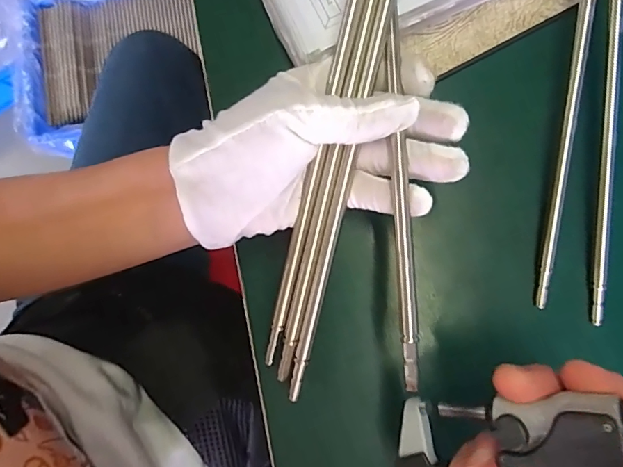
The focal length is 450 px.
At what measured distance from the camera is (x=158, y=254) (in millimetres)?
252

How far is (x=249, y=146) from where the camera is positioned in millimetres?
192

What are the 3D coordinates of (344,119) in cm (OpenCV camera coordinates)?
(1.5, -5.2, 20.1)

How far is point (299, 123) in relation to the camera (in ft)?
0.637

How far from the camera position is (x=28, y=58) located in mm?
829

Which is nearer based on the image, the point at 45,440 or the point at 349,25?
the point at 349,25

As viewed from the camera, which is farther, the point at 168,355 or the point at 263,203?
the point at 168,355

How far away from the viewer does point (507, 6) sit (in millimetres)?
253

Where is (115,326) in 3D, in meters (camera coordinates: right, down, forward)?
(-0.140, 0.065, 0.340)

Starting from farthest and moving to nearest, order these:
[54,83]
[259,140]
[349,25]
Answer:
[54,83], [349,25], [259,140]

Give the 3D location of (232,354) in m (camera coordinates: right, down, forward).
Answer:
(-0.055, 0.085, 0.334)

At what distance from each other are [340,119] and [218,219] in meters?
0.072

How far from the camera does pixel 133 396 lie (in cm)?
32.6

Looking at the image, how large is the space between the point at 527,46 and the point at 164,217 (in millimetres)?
227

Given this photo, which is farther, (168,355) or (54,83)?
(54,83)

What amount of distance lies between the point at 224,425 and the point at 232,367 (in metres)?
0.040

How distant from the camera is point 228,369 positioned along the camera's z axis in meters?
0.333

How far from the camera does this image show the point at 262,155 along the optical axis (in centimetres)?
19.5

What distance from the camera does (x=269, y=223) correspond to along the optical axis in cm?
22.1

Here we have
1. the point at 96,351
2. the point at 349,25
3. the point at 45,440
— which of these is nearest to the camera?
the point at 349,25

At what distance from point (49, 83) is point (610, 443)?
3.261ft

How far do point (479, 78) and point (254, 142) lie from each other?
0.148 m

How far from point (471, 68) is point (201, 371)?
27.0 centimetres
